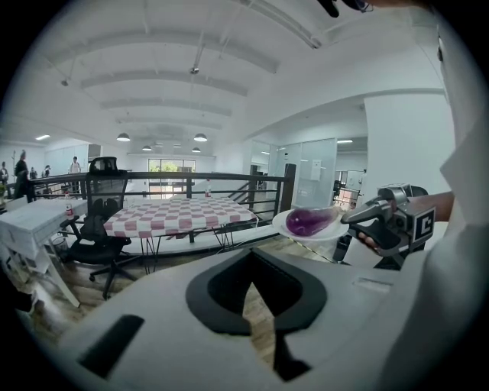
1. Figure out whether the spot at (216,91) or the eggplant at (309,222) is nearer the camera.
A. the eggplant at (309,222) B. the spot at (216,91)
A. the eggplant at (309,222)
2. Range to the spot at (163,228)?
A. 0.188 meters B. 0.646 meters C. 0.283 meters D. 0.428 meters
B. 0.646 meters
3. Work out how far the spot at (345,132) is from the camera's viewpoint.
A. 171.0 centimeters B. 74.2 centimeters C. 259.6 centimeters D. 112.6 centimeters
C. 259.6 centimeters
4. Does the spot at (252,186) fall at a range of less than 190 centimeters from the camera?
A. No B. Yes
A. No
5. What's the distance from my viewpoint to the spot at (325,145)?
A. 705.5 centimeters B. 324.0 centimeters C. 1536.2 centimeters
B. 324.0 centimeters
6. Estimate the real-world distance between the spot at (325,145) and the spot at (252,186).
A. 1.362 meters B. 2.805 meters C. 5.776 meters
B. 2.805 meters
